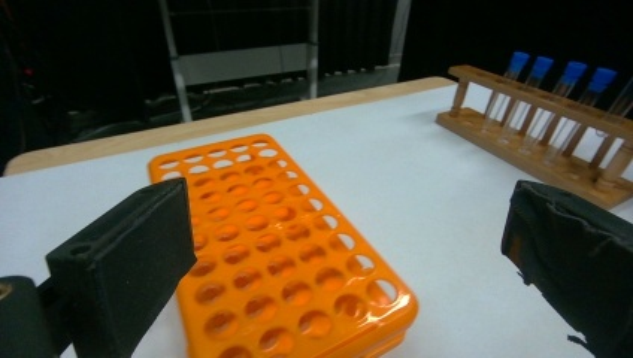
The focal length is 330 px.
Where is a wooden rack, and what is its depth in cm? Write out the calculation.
Location: (594, 181)
Edges: (452, 106), (626, 167)
Span in the image = sqrt((626 - 452)^2 + (167 - 106)^2) = 184 px
Actual span: about 21.3 cm
Depth = focal length * actual span / span in the image = 330 * 21.3 / 184 = 38.2 cm
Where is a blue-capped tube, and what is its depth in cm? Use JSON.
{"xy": [515, 69], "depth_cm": 39.2}
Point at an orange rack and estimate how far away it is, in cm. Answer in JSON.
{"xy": [291, 291], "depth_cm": 19.5}
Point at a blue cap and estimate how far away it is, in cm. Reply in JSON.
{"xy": [603, 75], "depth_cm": 31.9}
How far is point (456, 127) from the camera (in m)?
0.470
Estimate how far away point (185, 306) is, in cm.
18.2
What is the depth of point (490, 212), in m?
0.331
